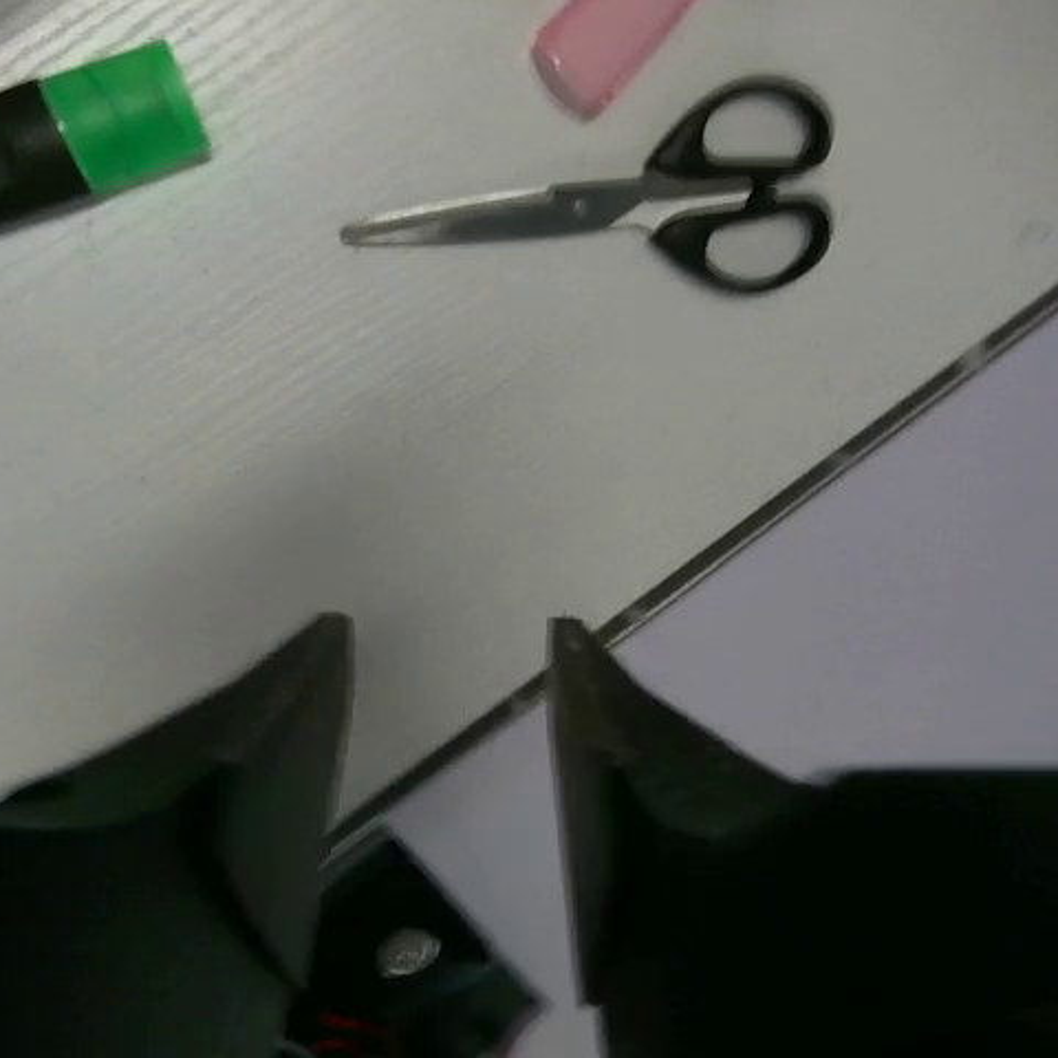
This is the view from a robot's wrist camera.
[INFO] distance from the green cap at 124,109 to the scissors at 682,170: 15.8 cm
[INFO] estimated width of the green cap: 3.2 cm
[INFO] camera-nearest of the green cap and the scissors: the green cap
